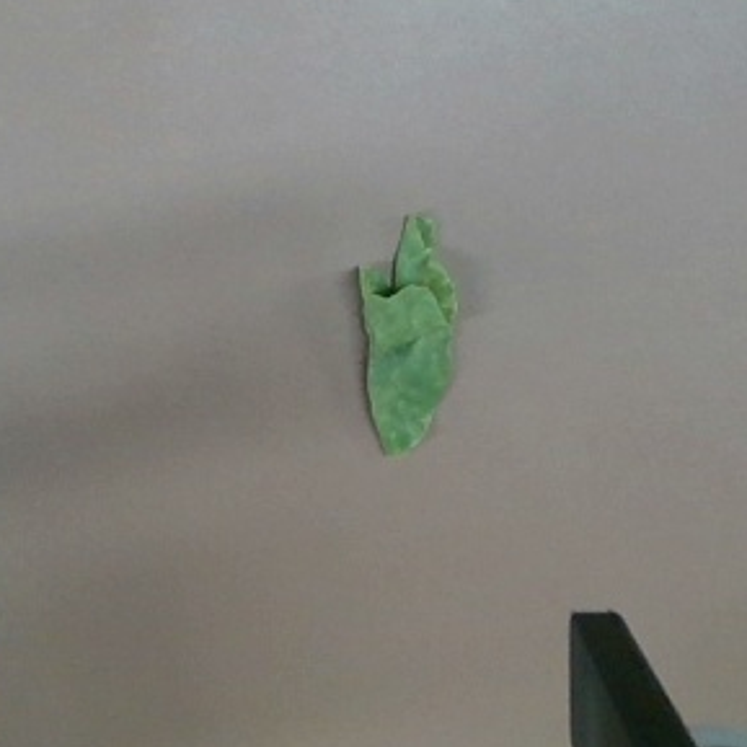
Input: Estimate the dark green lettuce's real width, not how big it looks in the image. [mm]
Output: approx. 53 millimeters
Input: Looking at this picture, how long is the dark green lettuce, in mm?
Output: approx. 131 millimeters
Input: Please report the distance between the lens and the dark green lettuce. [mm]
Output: approx. 582 millimeters
